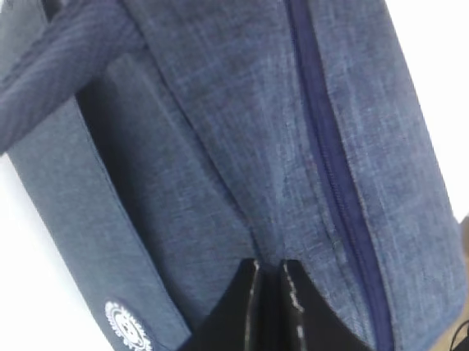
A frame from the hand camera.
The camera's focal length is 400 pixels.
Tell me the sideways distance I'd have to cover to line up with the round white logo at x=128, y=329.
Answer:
0.065 meters left
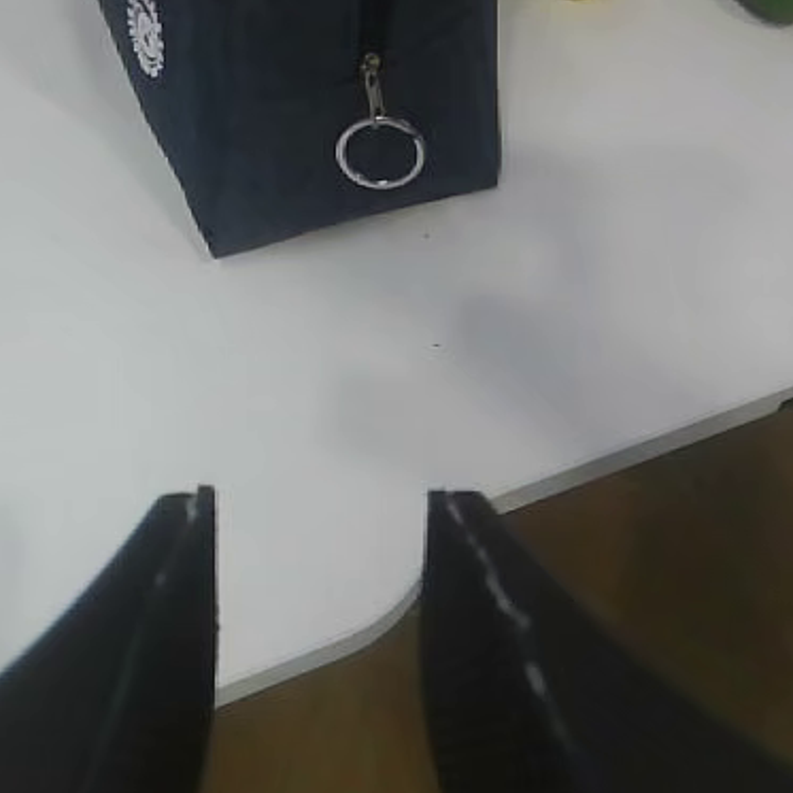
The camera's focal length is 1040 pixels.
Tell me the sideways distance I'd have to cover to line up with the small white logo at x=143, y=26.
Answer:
0.070 meters left
